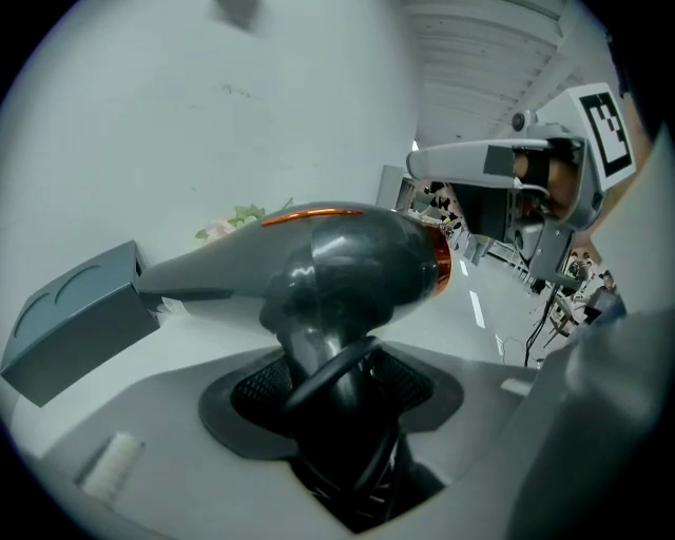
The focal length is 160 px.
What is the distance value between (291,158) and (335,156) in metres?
0.201

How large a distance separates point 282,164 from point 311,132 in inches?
5.32

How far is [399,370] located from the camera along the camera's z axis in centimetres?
7.8

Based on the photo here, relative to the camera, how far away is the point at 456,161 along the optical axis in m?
0.079

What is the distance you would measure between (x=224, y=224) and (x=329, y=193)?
0.452m

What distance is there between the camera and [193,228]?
248mm

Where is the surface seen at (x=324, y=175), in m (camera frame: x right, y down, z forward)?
(-0.045, -0.314, 0.496)

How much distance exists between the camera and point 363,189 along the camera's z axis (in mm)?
762

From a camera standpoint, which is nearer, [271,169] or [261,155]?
[261,155]

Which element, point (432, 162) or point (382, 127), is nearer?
point (432, 162)

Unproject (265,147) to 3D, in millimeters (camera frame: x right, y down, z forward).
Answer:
(-163, -273, 291)

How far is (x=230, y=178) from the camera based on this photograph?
26.7cm

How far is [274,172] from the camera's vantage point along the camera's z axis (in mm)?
347

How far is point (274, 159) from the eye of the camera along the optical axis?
1.077ft

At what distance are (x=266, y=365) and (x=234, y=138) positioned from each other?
0.379 meters

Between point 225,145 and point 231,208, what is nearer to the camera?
point 225,145

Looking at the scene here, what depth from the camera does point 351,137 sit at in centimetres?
50.2
